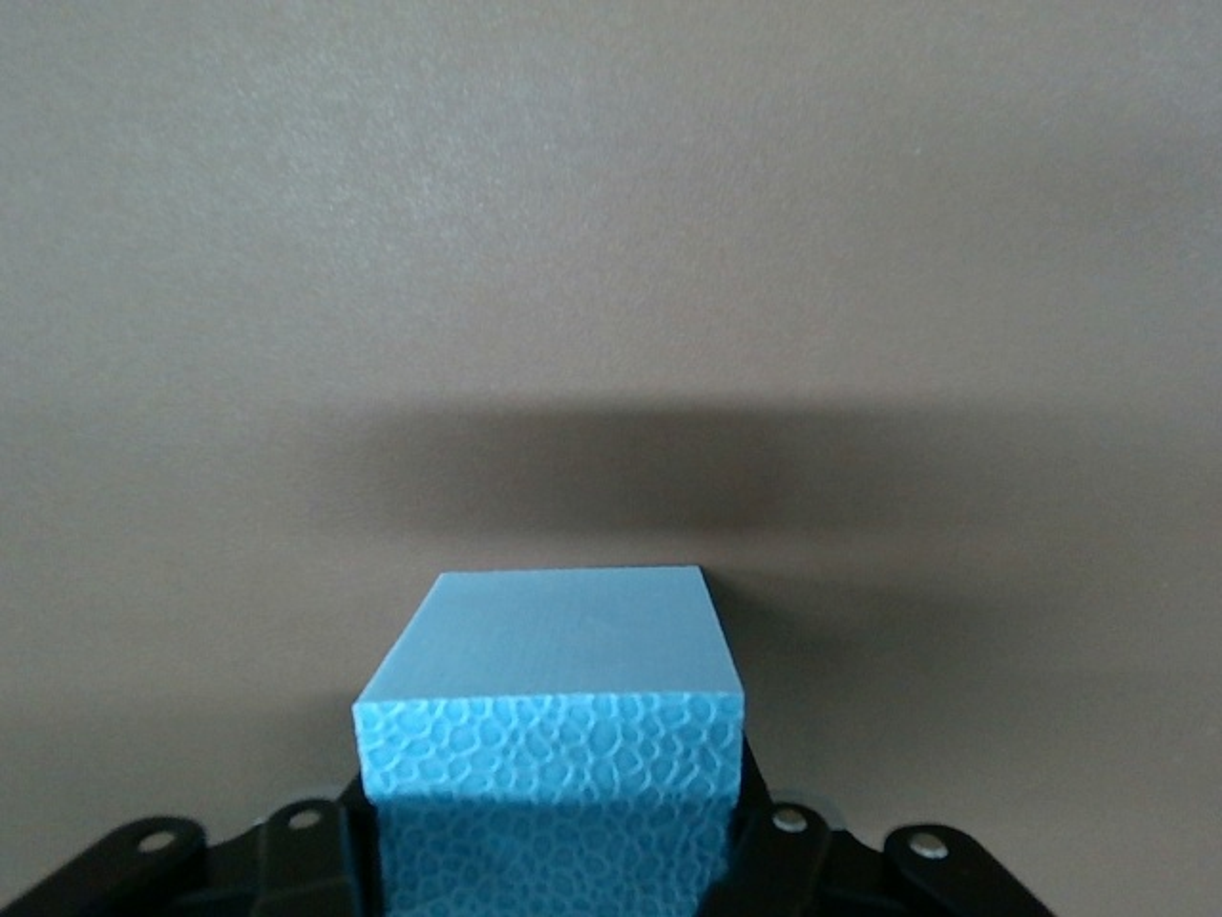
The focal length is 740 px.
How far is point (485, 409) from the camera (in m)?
0.158
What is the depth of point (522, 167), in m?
0.147
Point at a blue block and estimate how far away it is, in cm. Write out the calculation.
Pixel: (548, 721)
Endpoints: (358, 742), (739, 742)
Apparent size = 739 − 358 = 381 px
True size ≈ 5.8 cm
Depth = focal length × true size / apparent size = 740 × 5.8 / 381 = 11.3 cm
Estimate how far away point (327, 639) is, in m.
0.168
